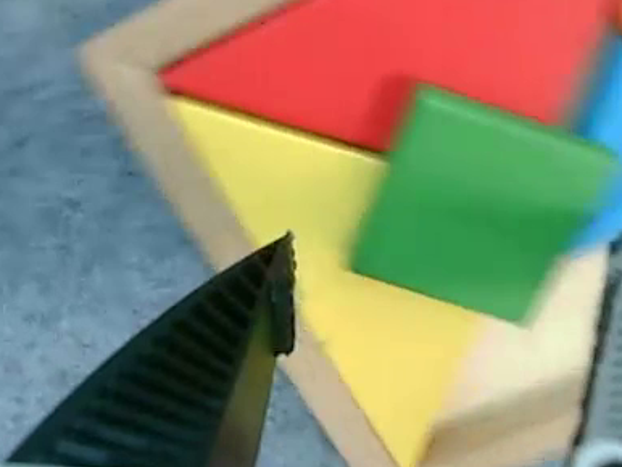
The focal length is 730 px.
Suppose the planner flips the frame vertically. Which side, right or left, holds the green square?
Right
If someone looks at a mirrored copy of this photo, which side, left or right, should they search for the green square?
Left
Sweeping a ruler's edge bottom-to-top across the picture, which object does it meet first, the yellow triangle or the green square?
The yellow triangle
If the photo were flipped upside down, which of the yellow triangle or the green square would end up nearer the top edge?
The yellow triangle
